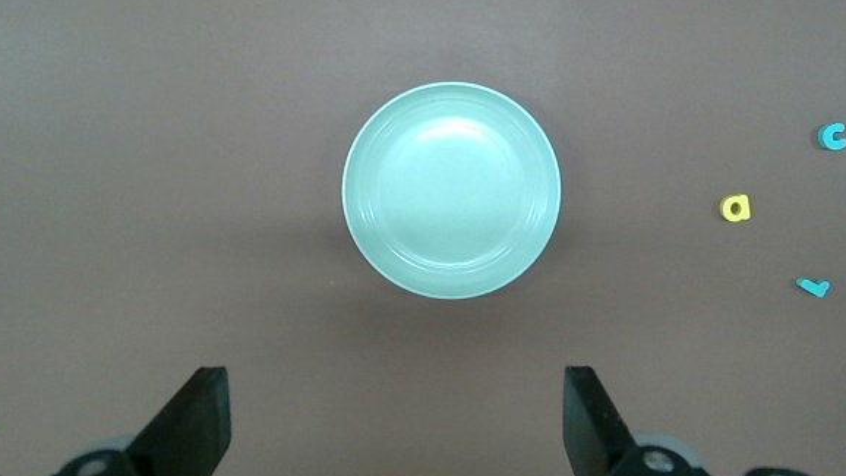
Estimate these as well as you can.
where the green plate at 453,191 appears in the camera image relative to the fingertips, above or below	above
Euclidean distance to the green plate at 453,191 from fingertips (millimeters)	371
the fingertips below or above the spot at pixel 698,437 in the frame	above
